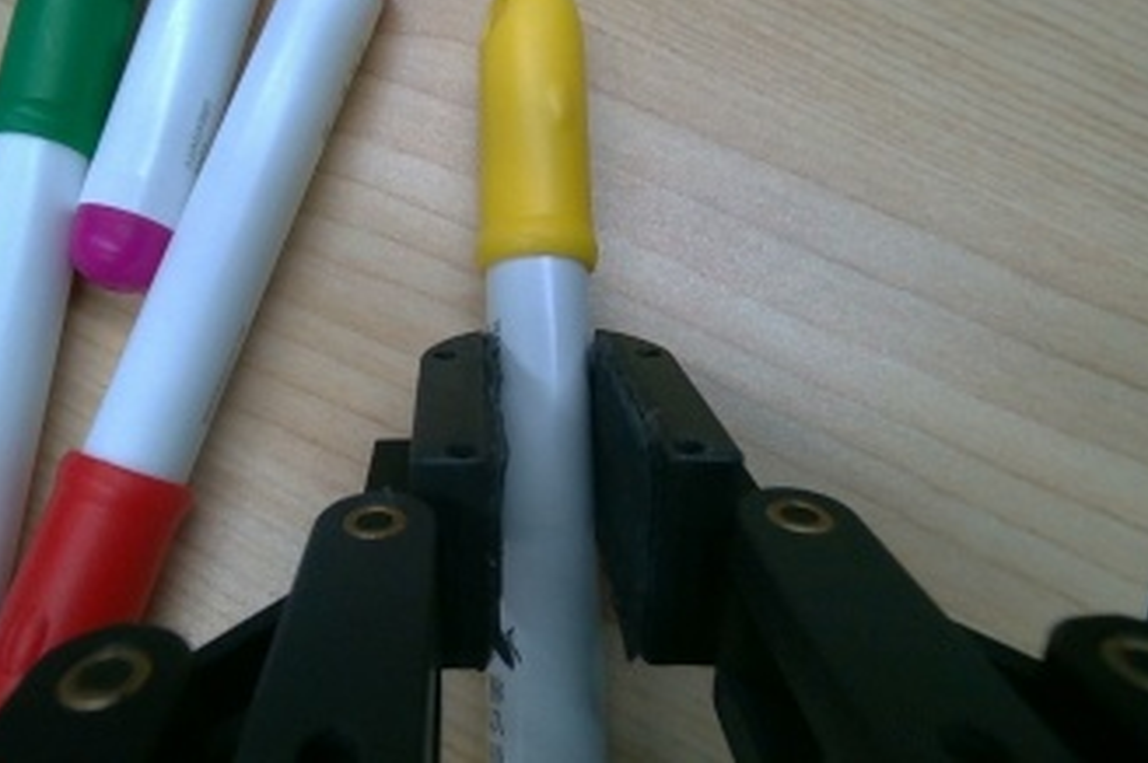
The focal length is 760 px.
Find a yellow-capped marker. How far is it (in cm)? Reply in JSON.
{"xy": [533, 169], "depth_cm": 9.0}
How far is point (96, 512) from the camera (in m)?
0.096
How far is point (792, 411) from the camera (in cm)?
11.4
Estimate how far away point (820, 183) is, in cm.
12.2
